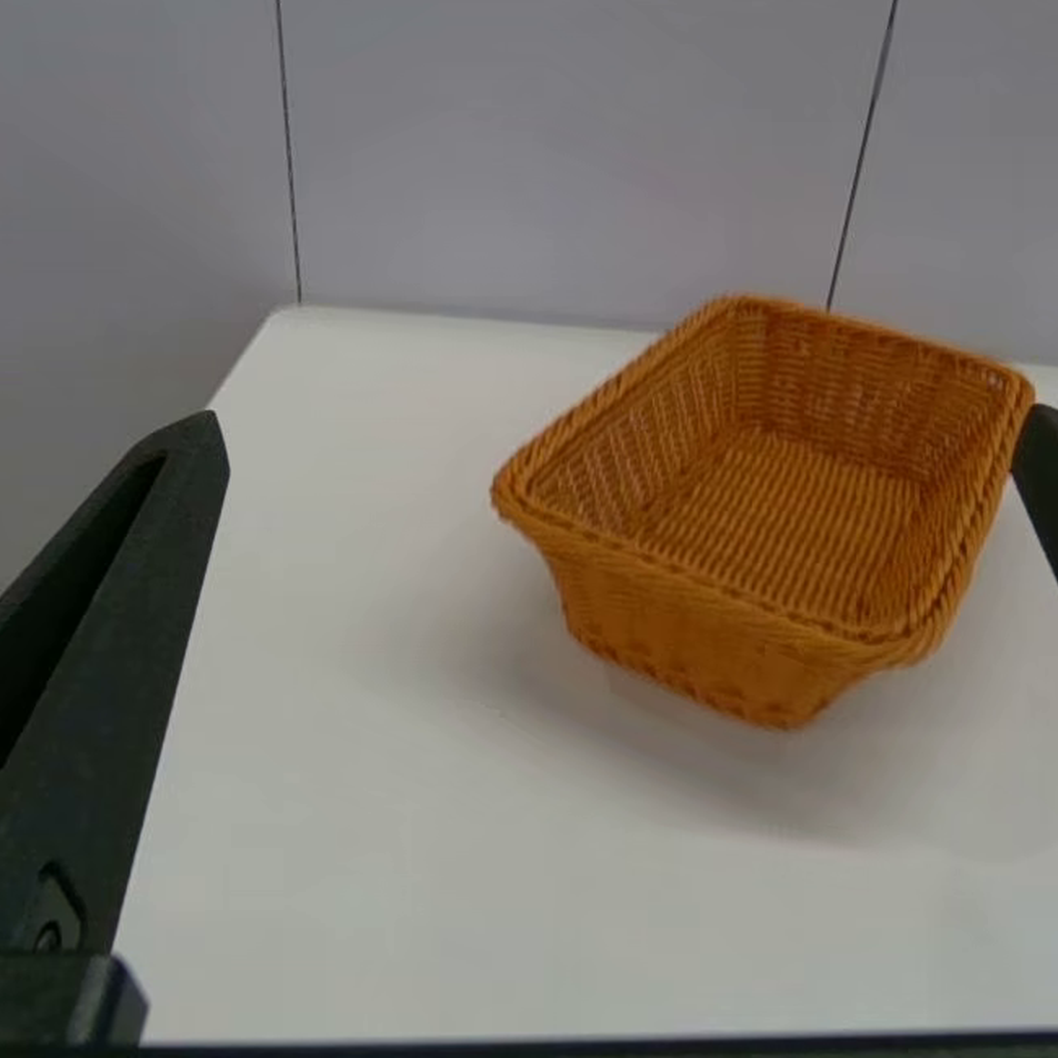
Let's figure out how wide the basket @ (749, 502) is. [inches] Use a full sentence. The basket @ (749, 502) has a width of 7.6 in.
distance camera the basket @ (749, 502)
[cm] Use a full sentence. The basket @ (749, 502) lies at roughly 60.1 cm from the camera.
